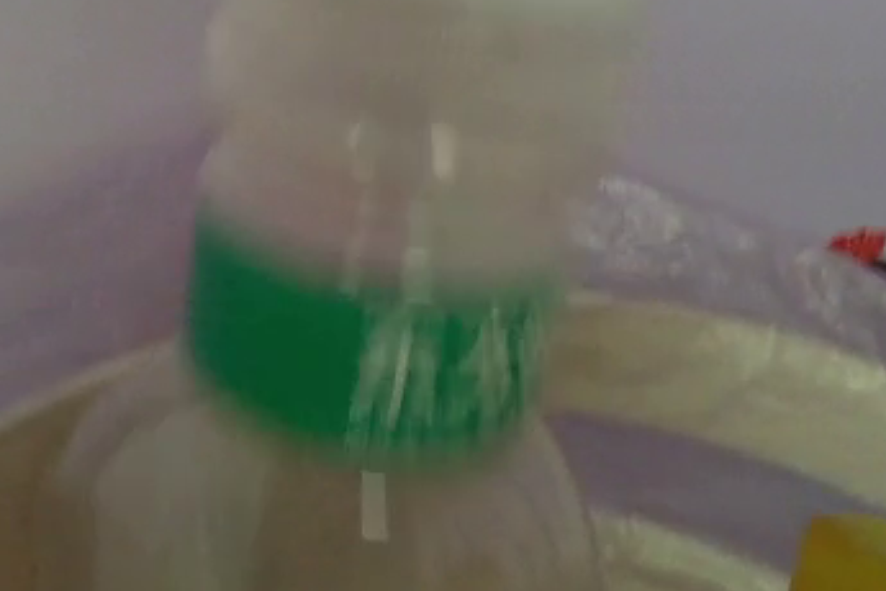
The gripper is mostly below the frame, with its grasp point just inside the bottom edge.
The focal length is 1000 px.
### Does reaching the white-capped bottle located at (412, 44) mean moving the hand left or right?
Right

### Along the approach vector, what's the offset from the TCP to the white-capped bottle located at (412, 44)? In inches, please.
5.7 in

